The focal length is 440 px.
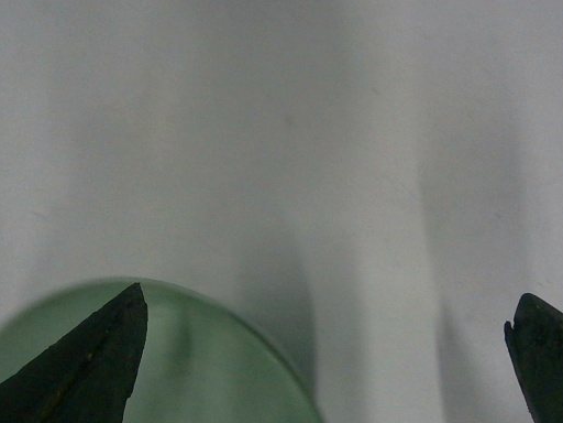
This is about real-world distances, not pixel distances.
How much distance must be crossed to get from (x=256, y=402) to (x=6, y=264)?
0.12 m

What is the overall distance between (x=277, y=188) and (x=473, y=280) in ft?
0.25

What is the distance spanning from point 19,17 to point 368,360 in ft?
0.69

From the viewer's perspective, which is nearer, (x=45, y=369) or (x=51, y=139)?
(x=45, y=369)

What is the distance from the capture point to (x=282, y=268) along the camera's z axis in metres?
0.16

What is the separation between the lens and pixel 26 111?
193 millimetres

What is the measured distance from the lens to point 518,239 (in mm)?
151

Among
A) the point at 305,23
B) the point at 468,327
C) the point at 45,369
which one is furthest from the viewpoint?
the point at 305,23

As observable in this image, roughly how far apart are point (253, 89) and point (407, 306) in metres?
0.10

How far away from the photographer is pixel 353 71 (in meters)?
0.17

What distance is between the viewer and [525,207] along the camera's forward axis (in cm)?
15.2

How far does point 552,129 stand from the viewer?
15.4cm

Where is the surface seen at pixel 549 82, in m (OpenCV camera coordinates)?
(0.098, -0.047, 0.157)

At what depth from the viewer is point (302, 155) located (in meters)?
0.17

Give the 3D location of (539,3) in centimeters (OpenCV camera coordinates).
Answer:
(9.7, -7.8, 16.1)

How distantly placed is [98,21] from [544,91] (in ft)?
0.60

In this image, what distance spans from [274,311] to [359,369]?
0.04 metres

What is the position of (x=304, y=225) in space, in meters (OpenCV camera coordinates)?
(0.009, 0.005, 0.165)

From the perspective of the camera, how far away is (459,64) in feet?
0.53

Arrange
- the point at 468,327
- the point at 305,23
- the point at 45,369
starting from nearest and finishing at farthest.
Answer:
the point at 45,369 → the point at 468,327 → the point at 305,23

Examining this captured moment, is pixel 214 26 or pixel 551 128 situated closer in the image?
pixel 551 128

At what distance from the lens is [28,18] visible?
0.20m

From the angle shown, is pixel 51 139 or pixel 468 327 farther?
pixel 51 139
